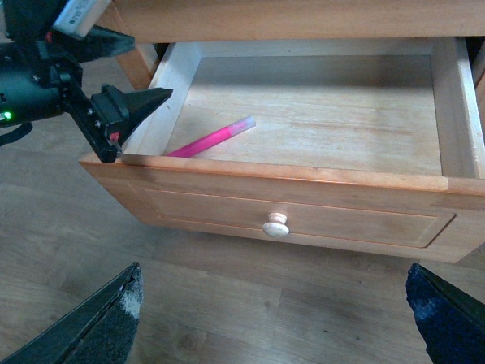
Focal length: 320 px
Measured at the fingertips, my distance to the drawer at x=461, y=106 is 30.9 cm.
